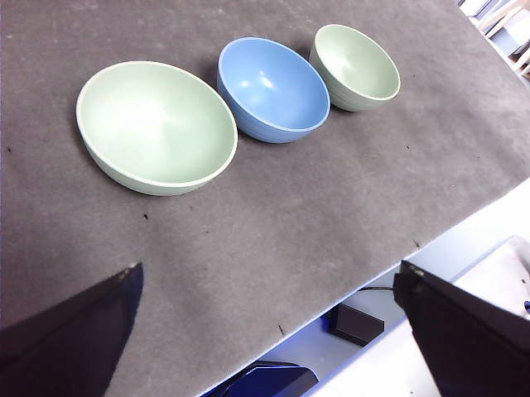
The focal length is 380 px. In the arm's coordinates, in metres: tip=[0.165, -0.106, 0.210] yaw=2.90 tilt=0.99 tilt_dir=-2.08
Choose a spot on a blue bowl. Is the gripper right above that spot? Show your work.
Blue bowl: pixel (275, 94)
Where the gripper would land: (168, 377)
Offset right in the image ≈ 0.084 m
Offset up in the image ≈ 0.336 m
Image right, in the arm's axes = (cos(yaw), sin(yaw)) = (cos(2.90), sin(2.90)) = (-0.971, 0.239)
Image up, in the arm's axes = (-sin(yaw), cos(yaw)) = (-0.239, -0.971)
Move = offset right · image right + offset up · image up = 0.084 · (-0.971, 0.239) + 0.336 · (-0.239, -0.971) = (-0.162, -0.306) m
Target = tip + move = (0.165, -0.106) + (-0.162, -0.306) = (0.003, -0.412) m
Distance to move = √((-0.162)² + (-0.306)²) = 0.346 m
Lined up (within 0.02 m)? 0.346 ≥ 0.02, so no
